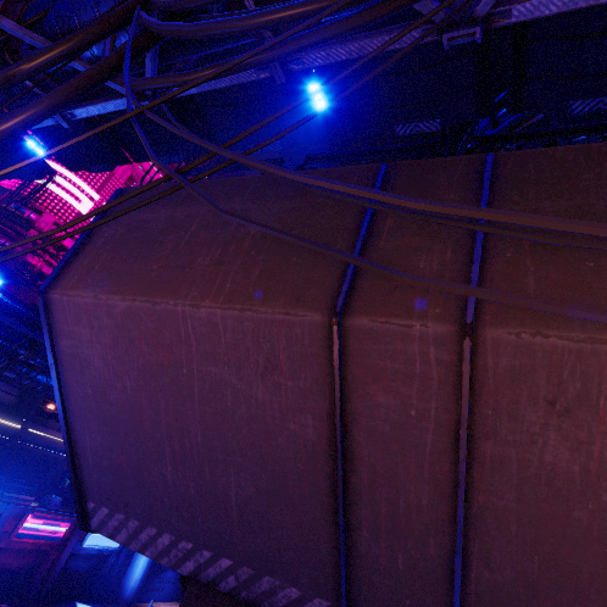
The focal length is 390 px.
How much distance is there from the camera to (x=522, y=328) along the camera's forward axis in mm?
3595

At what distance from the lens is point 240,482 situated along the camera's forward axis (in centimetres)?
582

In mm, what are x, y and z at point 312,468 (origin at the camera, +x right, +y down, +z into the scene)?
(135, 2153, 5116)

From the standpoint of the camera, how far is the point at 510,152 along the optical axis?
4895 mm

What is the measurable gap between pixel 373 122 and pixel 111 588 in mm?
36452

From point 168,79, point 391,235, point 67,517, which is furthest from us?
point 67,517

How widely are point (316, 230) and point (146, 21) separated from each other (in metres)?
3.03

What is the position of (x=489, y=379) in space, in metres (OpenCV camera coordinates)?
(1.87, 0.76, 3.79)

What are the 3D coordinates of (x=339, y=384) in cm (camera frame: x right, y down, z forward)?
(44, 95, 458)

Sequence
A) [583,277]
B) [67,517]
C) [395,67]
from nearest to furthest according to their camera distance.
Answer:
[583,277], [395,67], [67,517]

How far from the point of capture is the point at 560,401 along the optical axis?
3518 millimetres

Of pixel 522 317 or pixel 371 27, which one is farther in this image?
pixel 371 27

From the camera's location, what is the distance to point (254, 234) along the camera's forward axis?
19.5ft

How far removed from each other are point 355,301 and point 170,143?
13.2 m

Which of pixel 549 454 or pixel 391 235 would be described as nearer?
pixel 549 454

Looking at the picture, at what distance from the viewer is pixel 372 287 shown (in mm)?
4548

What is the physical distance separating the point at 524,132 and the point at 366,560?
6.47 m

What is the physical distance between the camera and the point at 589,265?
368cm

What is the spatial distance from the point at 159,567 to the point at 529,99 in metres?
38.5

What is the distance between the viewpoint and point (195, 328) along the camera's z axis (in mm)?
5623

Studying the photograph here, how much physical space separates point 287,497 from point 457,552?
2261mm

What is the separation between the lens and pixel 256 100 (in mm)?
12063

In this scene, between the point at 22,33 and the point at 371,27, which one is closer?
the point at 22,33
